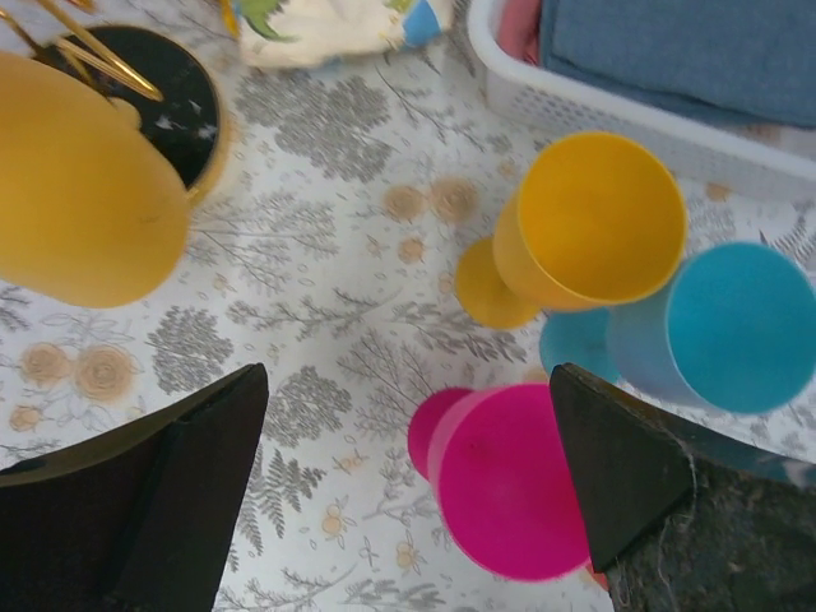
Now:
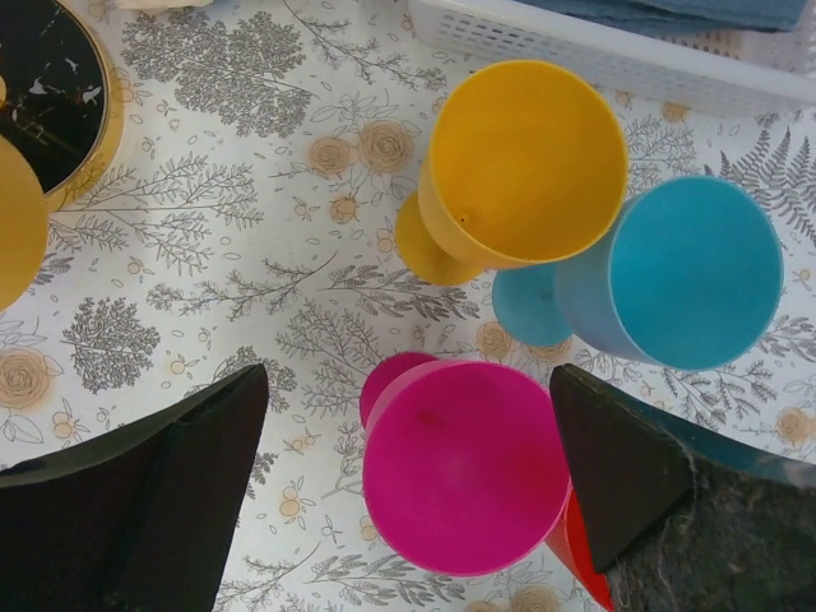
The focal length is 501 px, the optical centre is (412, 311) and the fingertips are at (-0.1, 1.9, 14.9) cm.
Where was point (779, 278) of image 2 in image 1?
out of view
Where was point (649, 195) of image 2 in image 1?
[704, 256]
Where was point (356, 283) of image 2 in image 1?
[415, 319]
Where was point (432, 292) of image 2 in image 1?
[485, 334]
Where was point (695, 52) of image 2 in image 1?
[737, 139]
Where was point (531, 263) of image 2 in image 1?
[595, 303]
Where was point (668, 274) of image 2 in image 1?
[715, 332]
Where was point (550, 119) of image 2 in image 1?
[618, 183]
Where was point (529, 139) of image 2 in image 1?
[597, 199]
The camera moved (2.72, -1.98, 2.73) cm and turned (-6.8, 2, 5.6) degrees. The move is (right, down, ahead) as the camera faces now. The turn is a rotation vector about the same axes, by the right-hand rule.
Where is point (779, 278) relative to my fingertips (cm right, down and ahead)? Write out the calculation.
Same point in image 1: out of view, so can't triangulate
Estimated depth ≈ 21.3 cm
Right of the camera ≈ 15.9 cm
Down from the camera ≈ -1.4 cm
From the fingertips = (right, down, depth) - fingertips = (15.9, -1.4, 21.3) - (-0.1, 1.9, 14.9) = (16.0, -3.3, 6.4) cm
Would the fingertips close on that exact spot? no
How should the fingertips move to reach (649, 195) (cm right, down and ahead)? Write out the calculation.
Same point in image 1: (704, 256)
Lens distortion: small
Corrected for the turn = (704, 256) rotated by (6.8, -2, -5.6) degrees = (678, 169)
Disparity in x = 678 - 649 = 29 px
Pixels from centre = 678 - 412 = 266 px
Depth = (focal length · move right - pixels from centre · move ahead) / disparity = (501 · 2.72 - 266 · 2.73) / 29 = (1362.72 - 726.18) / 29 = 636.54 / 29 = 21.9 cm
Right of the camera = (x - centre x) · depth / focal length = (649 - 412) · 21.9 / 501 = 10.4 cm
Down from the camera = (y - centre y) · depth / focal length = (195 - 311) · 21.9 / 501 = -5.1 cm
From the fingertips = (right, down, depth) - fingertips = (10.4, -5.1, 21.9) - (-0.1, 1.9, 14.9) = (10.5, -7.0, 7.0) cm
Would the fingertips close on that exact spot? no
